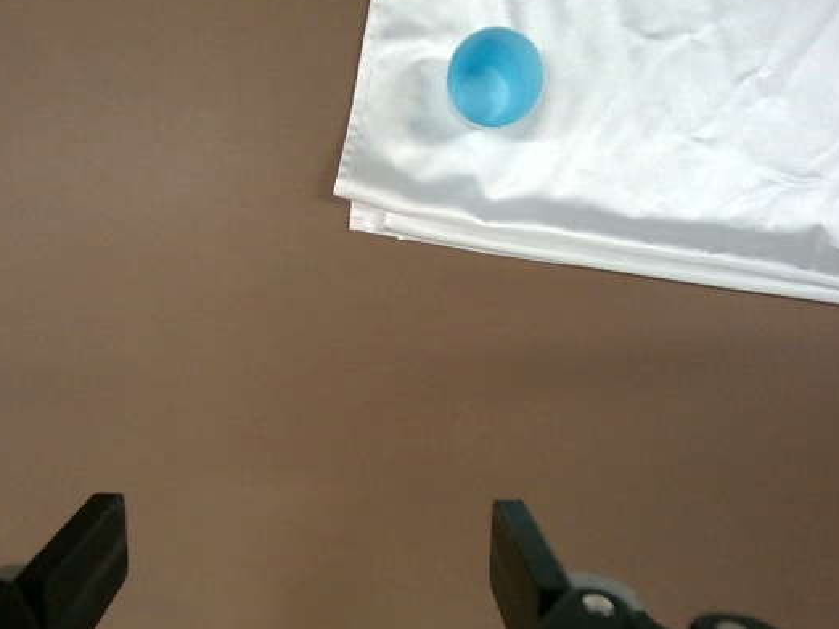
quick one: does the cup move right or left to get to the cloth at (x=632, y=108)?
Answer: Right.
Suppose the fingers open to 35 millimetres. Is the cup narrow enough to slip between them?
Answer: No.
